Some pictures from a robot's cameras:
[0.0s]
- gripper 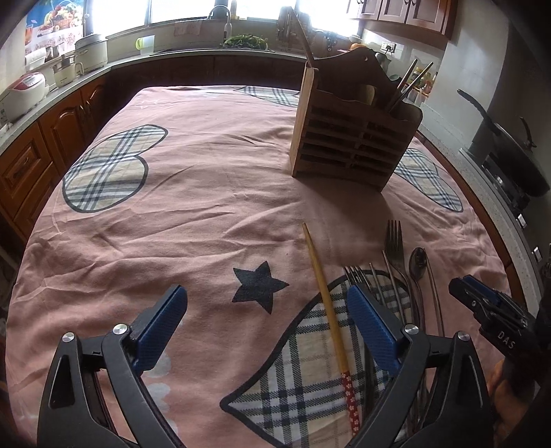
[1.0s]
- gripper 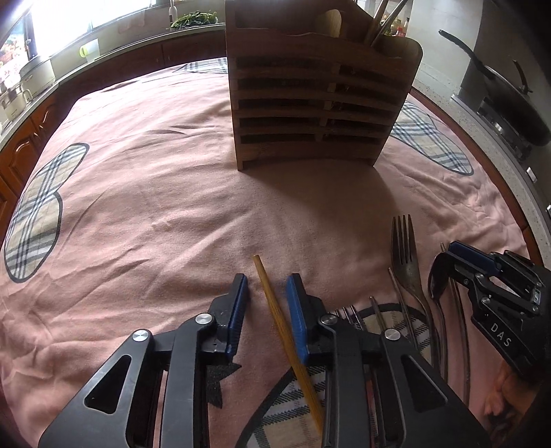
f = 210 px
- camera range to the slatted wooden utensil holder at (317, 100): 131 mm
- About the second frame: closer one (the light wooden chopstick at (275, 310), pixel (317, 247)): the light wooden chopstick at (275, 310)
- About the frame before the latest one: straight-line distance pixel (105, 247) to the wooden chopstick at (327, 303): 210 mm
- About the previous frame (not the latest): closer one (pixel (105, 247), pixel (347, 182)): pixel (105, 247)
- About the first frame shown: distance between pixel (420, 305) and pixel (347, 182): 187 mm
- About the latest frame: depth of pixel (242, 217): 150 mm
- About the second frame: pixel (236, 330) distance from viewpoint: 81 mm
